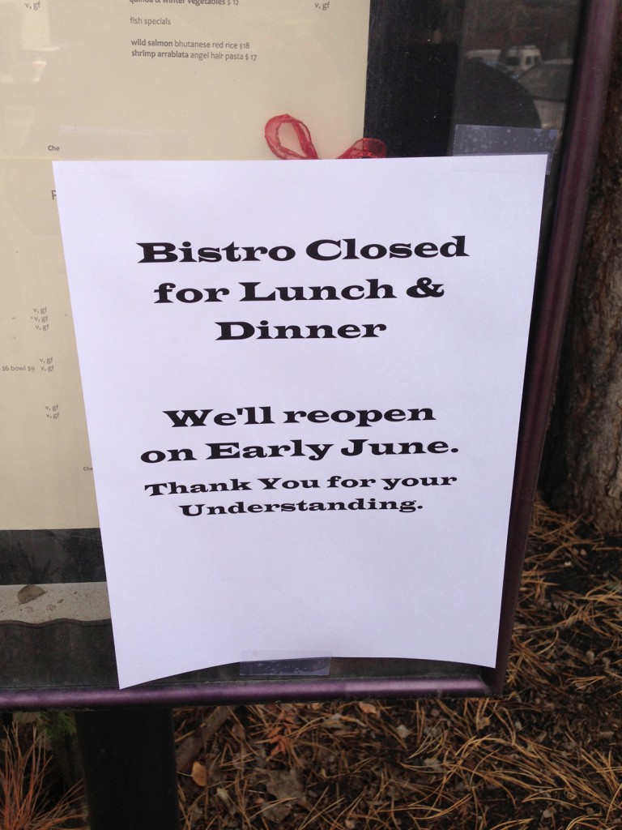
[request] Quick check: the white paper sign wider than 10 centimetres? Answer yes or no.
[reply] yes
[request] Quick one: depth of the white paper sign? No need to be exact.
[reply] approx. 59 centimetres
